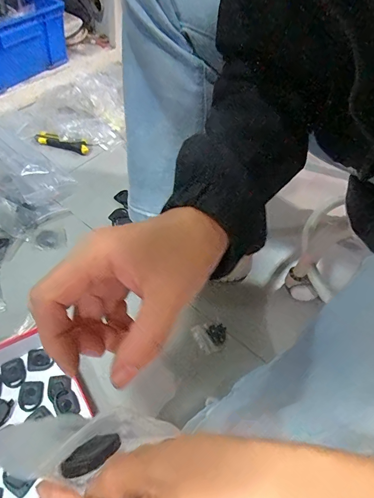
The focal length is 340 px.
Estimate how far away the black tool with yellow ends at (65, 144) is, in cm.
80.4
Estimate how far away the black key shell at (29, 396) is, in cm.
47.6
